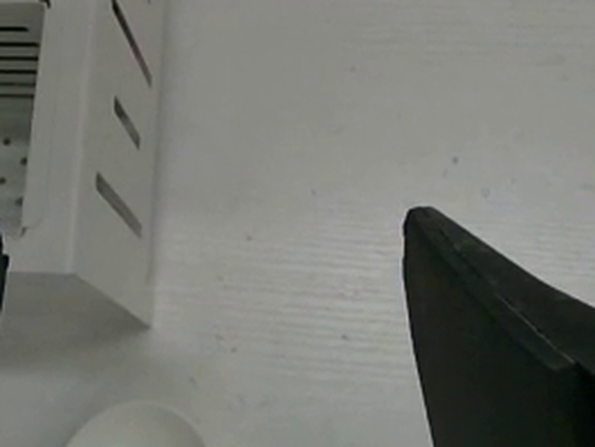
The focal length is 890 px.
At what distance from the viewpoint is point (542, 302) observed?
103 millimetres

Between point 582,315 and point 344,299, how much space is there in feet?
0.911

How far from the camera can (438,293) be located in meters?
0.127

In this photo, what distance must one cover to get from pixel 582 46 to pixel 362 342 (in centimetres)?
16.6

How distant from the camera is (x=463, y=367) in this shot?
0.376 feet

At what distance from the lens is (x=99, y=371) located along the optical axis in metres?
0.369

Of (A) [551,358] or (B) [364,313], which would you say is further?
(B) [364,313]

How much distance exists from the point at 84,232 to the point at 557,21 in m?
0.253

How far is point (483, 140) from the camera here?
392 millimetres

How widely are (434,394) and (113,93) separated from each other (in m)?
0.190

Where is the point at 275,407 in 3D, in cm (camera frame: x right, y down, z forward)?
(-1.0, 7.3, 36.7)

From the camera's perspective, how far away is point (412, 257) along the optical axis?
14.5cm

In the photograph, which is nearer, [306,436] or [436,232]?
[436,232]

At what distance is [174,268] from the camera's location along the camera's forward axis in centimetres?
37.8

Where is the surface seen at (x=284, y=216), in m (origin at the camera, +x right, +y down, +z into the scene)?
(-0.006, -0.003, 0.384)

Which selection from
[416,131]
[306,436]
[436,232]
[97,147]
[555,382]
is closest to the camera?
[555,382]

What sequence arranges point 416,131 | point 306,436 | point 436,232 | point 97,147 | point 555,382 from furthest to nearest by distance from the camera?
point 416,131 → point 306,436 → point 97,147 → point 436,232 → point 555,382

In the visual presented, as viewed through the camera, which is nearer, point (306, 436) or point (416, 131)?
point (306, 436)

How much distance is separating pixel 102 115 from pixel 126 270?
0.224 ft

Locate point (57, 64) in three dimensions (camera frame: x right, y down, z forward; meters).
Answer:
(-0.072, -0.048, 0.259)

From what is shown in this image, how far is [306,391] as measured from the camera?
368 millimetres

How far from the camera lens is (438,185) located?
1.272ft

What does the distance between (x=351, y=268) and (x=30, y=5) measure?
177 millimetres
